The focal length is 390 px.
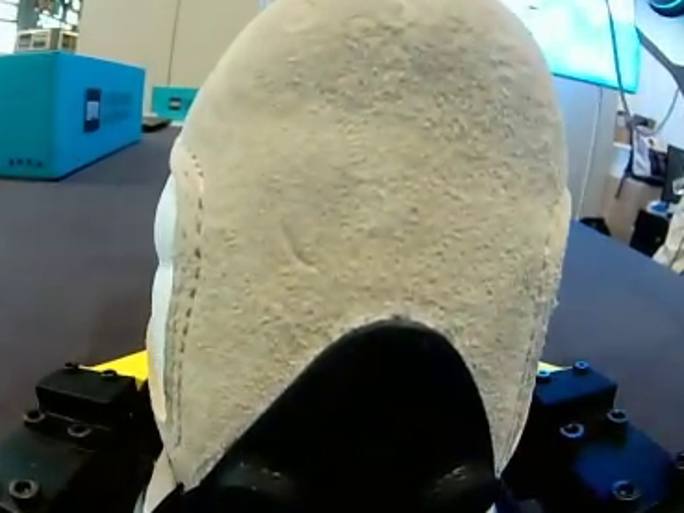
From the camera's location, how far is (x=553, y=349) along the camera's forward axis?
0.599ft

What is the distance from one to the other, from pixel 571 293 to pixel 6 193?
0.500m

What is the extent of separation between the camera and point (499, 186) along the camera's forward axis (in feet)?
0.181

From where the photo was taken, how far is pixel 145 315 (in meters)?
0.168

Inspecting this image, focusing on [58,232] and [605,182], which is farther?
[605,182]

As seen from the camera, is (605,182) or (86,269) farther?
(605,182)

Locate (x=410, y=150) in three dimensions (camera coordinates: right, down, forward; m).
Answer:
(0.010, -0.015, 0.053)

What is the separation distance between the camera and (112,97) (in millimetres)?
459

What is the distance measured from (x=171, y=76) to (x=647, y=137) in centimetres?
334.2

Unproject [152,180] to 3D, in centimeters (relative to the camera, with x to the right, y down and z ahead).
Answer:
(-21.0, -8.0, 39.4)

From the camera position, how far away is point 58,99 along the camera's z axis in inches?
12.04

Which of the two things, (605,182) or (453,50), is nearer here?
(453,50)

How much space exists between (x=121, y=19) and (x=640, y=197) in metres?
3.806

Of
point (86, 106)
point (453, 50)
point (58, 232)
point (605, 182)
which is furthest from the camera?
point (605, 182)

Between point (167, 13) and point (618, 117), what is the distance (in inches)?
131.17

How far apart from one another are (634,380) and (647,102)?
10.390ft

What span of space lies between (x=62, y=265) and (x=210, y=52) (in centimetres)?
228.2

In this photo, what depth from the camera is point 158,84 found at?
2.078 meters

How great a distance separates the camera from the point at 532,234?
0.187 ft

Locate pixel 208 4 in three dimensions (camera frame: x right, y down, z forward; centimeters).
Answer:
(-80.7, -149.4, 190.2)

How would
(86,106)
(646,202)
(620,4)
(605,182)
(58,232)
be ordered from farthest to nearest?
(605,182)
(646,202)
(620,4)
(86,106)
(58,232)

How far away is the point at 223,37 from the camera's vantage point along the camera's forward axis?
6.513ft

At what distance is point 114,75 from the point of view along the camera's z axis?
1.474ft
